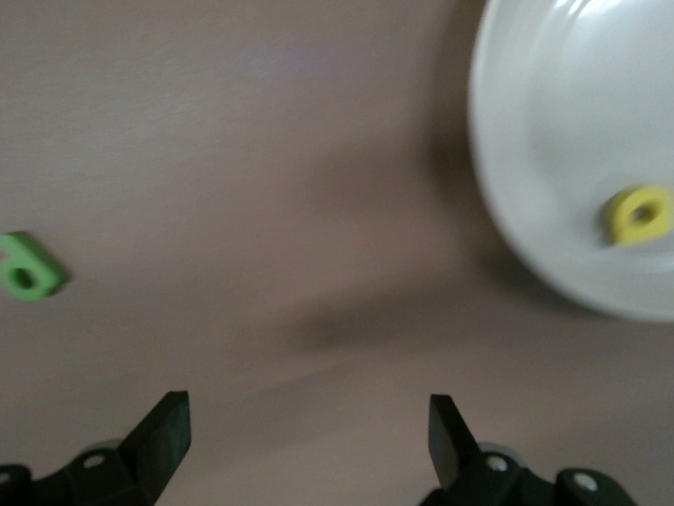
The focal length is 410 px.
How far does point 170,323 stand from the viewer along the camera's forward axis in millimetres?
213

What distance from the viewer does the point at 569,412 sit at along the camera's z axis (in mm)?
226

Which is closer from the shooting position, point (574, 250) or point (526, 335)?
point (574, 250)

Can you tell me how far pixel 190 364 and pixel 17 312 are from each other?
0.09 meters

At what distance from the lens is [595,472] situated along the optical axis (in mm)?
98

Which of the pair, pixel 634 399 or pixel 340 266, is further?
pixel 634 399

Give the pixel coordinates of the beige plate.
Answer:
(558, 127)

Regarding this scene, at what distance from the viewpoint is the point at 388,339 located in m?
0.21

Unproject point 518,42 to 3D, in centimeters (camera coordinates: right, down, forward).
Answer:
(7.2, -8.5, 16.3)

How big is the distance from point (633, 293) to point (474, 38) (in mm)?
135

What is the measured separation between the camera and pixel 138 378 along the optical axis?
8.77 inches

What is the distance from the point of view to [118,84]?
179 mm

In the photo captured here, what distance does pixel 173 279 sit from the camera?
206mm

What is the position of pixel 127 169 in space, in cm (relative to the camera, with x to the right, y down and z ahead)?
(-9.9, -4.0, 19.0)

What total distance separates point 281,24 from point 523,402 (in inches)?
8.89

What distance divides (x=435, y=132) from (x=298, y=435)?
17.9 centimetres

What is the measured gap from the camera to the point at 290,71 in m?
0.18
